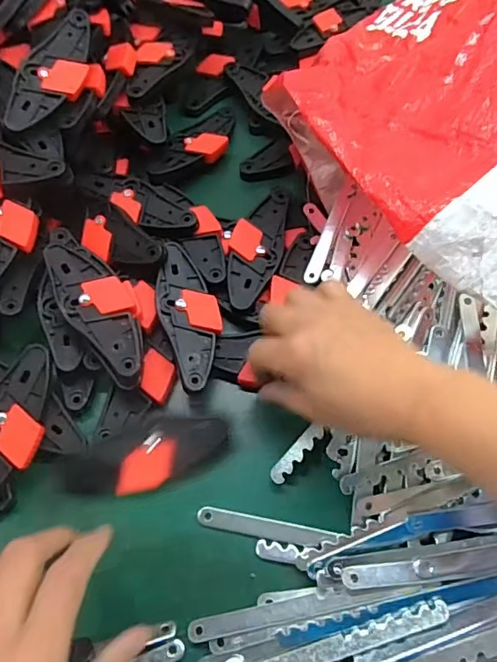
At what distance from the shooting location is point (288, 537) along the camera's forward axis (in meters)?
0.356

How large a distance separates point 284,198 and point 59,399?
9.97 inches

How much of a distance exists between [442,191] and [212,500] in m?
0.271

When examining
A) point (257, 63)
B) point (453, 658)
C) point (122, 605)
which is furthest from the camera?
point (257, 63)

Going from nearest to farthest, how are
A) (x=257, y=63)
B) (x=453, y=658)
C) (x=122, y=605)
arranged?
(x=453, y=658) < (x=122, y=605) < (x=257, y=63)

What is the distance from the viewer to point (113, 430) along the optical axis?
0.384m

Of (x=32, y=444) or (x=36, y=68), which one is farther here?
(x=36, y=68)

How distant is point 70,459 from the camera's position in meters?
0.372

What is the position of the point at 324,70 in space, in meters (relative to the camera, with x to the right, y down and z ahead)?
(0.058, -0.199, 0.394)

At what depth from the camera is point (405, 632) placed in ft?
1.017

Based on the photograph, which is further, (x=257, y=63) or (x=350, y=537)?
(x=257, y=63)

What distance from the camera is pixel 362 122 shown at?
411 millimetres

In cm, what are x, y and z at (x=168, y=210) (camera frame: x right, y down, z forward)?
(-6.9, -10.4, 44.2)

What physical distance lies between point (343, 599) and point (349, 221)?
28.4cm

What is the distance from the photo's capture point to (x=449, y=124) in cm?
38.0

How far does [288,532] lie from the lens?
357 millimetres

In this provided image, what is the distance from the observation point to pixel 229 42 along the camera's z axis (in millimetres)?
559

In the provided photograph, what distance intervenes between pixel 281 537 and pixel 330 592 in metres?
0.047

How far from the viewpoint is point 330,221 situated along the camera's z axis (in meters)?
0.437

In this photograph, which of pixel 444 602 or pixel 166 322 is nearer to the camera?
pixel 444 602

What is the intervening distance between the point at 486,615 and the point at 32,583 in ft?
0.862

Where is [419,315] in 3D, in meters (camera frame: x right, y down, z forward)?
(0.132, -0.012, 0.397)

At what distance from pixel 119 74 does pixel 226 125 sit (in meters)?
0.108
